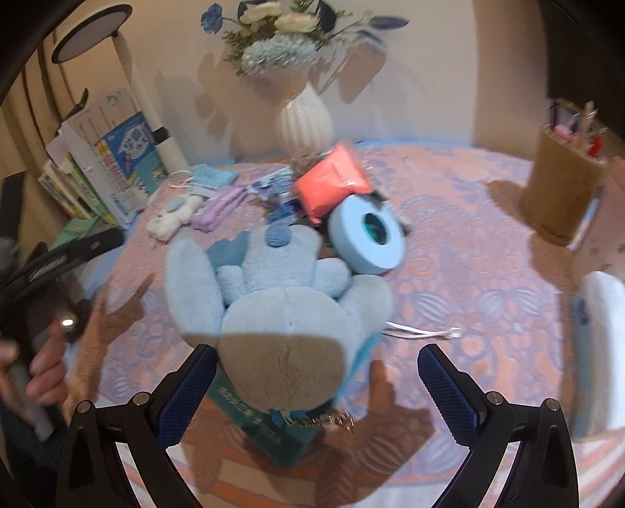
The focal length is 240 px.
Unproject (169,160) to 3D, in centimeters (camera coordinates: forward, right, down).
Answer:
(40.2, -31.0, -24.8)

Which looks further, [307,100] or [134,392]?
[307,100]

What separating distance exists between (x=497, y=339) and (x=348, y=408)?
0.125 meters

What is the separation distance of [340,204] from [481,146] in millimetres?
396

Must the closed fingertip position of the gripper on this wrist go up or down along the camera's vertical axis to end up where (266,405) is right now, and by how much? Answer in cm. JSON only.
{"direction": "down", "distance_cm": 2.4}

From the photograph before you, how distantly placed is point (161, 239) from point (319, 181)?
0.237 metres

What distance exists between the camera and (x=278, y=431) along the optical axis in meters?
0.128

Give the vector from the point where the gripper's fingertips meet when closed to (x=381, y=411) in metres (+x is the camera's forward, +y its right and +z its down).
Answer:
(0.007, 0.042, 0.052)

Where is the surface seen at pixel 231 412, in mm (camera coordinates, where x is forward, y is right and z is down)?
(145, -60, 97)

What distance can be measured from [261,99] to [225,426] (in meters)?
0.492

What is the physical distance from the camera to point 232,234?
0.906ft

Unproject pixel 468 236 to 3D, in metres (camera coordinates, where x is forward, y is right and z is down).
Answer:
(0.206, 0.155, -0.041)

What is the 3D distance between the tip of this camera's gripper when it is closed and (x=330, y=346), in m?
0.019

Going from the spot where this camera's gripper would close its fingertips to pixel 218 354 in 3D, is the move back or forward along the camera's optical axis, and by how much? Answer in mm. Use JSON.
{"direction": "back", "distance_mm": 22}

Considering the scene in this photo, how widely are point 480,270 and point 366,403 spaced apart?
0.496 feet

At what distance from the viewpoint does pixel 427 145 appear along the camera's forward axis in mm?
323

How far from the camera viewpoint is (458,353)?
0.480 ft

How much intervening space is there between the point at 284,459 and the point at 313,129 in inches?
14.72

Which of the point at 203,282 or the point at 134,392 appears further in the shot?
the point at 134,392

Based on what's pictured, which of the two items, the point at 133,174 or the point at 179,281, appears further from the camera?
the point at 133,174

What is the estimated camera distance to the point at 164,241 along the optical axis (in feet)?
0.980

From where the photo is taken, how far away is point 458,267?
0.619 feet

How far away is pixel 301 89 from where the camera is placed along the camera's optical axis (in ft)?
0.876

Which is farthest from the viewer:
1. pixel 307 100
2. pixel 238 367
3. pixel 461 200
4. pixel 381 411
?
pixel 307 100

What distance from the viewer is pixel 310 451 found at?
0.127 meters

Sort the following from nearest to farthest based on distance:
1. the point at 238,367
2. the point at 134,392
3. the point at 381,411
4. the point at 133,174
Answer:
the point at 238,367
the point at 381,411
the point at 134,392
the point at 133,174

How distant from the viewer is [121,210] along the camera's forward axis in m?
0.381
